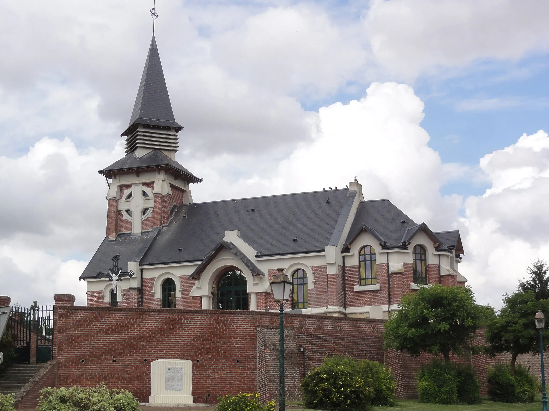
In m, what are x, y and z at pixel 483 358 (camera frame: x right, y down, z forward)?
(9.20, 6.76, 32.38)

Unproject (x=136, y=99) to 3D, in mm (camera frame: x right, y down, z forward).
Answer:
(-9866, -7584, 52562)

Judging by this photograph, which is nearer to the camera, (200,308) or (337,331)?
(337,331)

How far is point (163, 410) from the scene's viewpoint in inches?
911

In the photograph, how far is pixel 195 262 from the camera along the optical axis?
140 feet

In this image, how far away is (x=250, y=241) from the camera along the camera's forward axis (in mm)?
42812

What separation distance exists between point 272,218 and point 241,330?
18.3 m

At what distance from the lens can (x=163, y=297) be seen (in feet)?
144

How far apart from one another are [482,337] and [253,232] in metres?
15.6

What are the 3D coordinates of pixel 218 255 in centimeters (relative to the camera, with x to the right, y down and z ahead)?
(-321, 285, 4181)

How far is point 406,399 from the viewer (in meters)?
29.2

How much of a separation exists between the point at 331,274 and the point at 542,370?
15041mm

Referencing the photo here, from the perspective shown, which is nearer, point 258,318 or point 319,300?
point 258,318

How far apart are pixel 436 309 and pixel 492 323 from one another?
4.11 metres

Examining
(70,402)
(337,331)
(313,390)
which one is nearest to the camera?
(70,402)

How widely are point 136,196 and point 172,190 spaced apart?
2.44 m

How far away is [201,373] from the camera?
25656 mm

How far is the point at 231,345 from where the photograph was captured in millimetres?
26281

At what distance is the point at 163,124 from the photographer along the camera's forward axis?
50.3 meters

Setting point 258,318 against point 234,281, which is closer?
point 258,318

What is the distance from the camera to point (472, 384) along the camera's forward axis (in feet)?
93.5

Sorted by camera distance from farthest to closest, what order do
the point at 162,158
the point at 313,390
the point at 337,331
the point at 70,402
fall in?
the point at 162,158
the point at 337,331
the point at 313,390
the point at 70,402

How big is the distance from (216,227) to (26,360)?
66.9 ft
